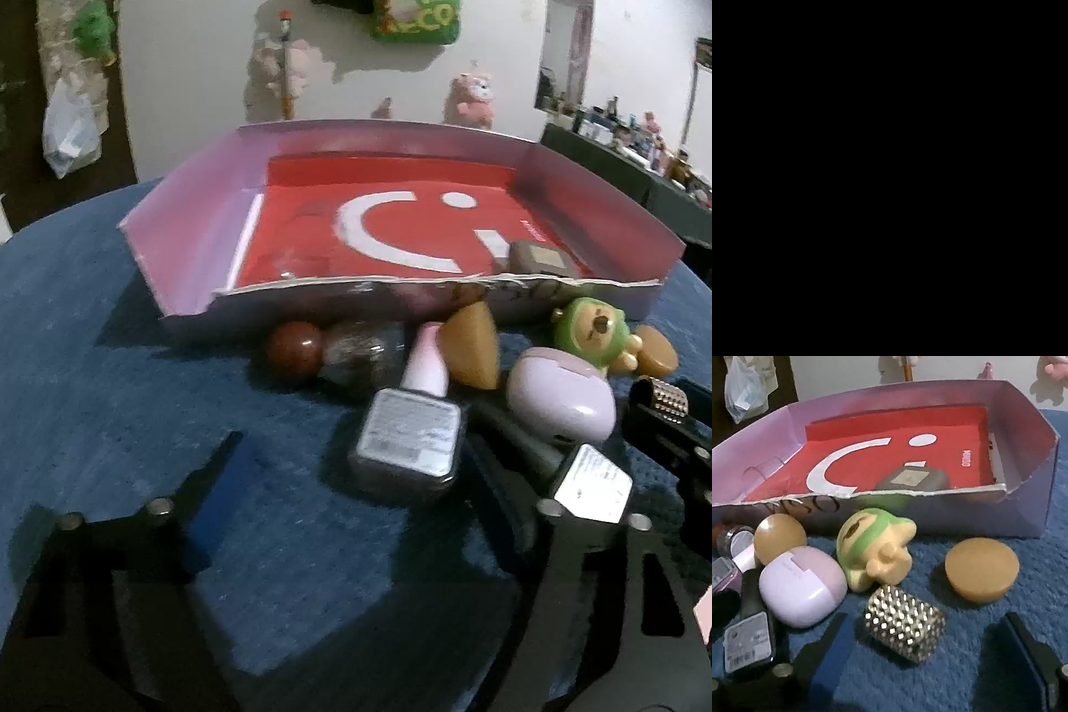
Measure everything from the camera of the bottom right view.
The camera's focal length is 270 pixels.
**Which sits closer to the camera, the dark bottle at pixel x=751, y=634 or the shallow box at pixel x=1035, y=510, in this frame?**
the dark bottle

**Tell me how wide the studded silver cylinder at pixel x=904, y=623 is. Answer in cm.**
2.4 cm

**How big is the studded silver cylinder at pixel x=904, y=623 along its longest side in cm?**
3.5 cm

